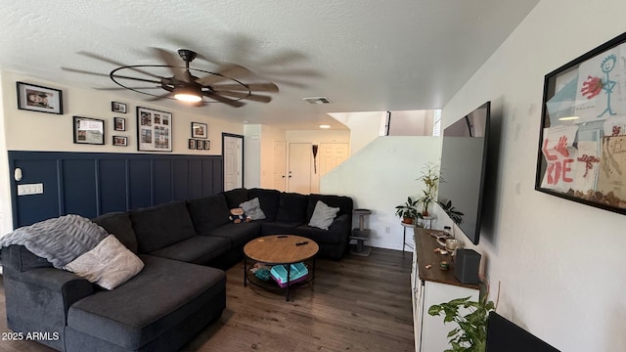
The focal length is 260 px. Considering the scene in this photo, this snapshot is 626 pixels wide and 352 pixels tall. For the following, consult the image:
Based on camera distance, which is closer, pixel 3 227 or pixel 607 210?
pixel 607 210

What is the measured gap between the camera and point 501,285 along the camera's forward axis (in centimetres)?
155

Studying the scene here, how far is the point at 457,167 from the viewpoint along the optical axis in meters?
2.23

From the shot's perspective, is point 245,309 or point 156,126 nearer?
point 245,309

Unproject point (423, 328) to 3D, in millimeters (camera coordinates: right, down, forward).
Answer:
(772, 1067, 1829)

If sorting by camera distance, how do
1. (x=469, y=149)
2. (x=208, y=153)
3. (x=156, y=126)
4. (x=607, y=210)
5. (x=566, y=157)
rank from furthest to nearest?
(x=208, y=153) > (x=156, y=126) > (x=469, y=149) > (x=566, y=157) > (x=607, y=210)

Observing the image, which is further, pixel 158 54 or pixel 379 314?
pixel 379 314

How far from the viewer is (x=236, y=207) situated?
174 inches

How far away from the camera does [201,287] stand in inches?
84.3

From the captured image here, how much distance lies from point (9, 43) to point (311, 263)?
3711 mm

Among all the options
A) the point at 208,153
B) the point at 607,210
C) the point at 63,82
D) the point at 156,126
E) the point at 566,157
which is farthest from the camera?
the point at 208,153

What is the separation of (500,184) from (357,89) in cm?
192

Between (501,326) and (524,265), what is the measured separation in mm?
639

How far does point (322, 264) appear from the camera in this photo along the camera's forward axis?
3.74 meters

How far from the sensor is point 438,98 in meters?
3.40

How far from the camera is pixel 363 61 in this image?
2219 millimetres

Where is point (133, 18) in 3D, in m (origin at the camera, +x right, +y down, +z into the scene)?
(-1.10, -0.97, 1.60)

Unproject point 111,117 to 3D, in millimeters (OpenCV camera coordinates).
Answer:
(-2943, -852, 3816)

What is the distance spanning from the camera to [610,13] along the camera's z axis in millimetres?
856

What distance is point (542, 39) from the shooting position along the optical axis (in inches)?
49.8

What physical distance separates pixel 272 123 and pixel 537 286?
6.08m

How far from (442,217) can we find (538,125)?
253cm

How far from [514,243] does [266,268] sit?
2.47 m
